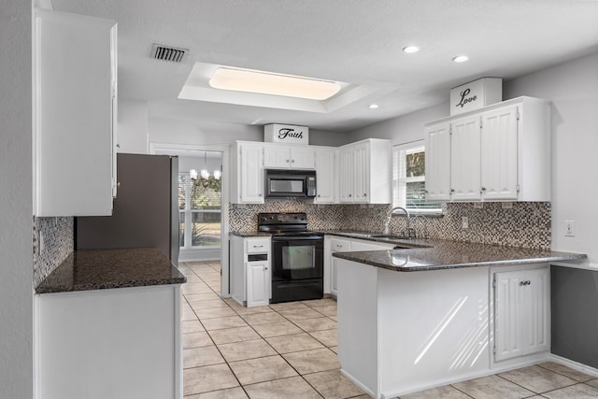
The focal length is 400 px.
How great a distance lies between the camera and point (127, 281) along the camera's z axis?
1922mm

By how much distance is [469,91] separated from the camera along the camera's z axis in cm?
374

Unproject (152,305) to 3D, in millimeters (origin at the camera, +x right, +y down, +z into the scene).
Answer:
(-716, 517, 1979)

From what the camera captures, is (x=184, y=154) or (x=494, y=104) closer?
(x=494, y=104)

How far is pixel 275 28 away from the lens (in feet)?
8.68

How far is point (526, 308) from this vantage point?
10.4 feet

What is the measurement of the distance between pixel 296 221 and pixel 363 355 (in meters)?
3.28

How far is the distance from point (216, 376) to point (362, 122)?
152 inches

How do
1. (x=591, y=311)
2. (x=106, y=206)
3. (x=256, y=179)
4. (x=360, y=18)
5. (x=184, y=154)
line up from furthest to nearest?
(x=184, y=154) > (x=256, y=179) > (x=591, y=311) > (x=360, y=18) > (x=106, y=206)

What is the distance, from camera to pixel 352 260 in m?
2.80

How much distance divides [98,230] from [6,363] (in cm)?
200

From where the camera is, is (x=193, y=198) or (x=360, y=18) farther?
(x=193, y=198)

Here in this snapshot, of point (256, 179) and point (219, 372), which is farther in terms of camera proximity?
point (256, 179)

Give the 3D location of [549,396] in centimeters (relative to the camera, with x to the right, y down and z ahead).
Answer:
(165, 130, 266)

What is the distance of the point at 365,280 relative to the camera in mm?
2760

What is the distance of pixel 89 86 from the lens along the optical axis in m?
1.83

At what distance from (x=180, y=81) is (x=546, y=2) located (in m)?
2.87

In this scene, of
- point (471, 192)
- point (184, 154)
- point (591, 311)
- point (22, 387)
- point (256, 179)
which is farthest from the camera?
point (184, 154)

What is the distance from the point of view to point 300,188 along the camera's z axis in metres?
5.71

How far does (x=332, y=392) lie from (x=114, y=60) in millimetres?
2450

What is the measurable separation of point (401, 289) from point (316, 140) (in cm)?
385

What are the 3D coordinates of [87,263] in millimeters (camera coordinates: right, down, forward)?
(-1328, 404, 2535)

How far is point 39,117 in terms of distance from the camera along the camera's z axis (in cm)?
175
